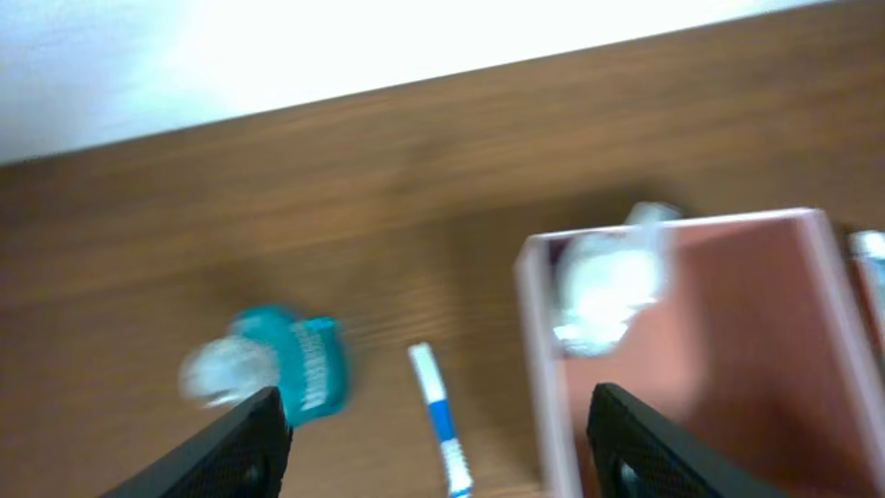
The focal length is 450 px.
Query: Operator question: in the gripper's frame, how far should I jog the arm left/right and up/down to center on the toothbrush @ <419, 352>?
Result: Aligning the claw with the toothbrush @ <419, 352> in the gripper frame takes 0.8in left and 6.9in down.
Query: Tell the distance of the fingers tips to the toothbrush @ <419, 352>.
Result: Straight-line range from the fingertips to the toothbrush @ <419, 352>: 11.6in.
